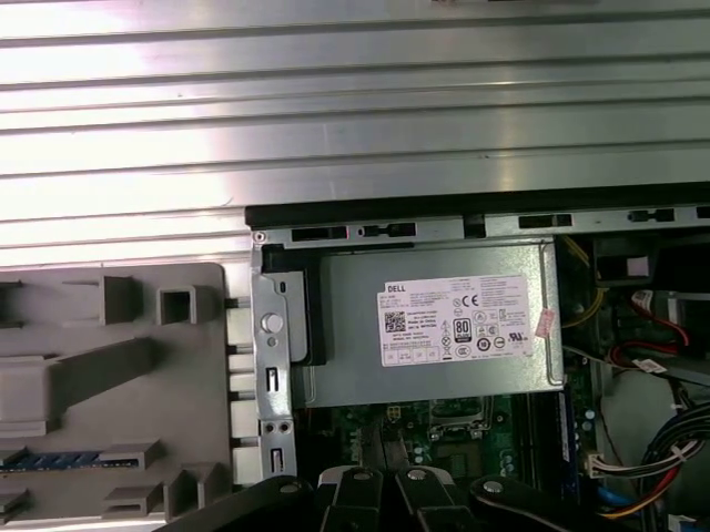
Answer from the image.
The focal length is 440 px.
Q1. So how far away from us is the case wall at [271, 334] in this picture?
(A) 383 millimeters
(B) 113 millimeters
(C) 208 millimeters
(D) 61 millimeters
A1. C

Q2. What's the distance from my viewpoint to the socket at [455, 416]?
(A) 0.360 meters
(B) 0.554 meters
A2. A

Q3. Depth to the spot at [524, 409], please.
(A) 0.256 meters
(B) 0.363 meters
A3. B

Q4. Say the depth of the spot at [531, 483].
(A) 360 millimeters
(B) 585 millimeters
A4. A

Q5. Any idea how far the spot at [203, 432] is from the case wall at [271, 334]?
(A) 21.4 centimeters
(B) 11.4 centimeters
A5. A

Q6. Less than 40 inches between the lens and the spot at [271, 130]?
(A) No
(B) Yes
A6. B

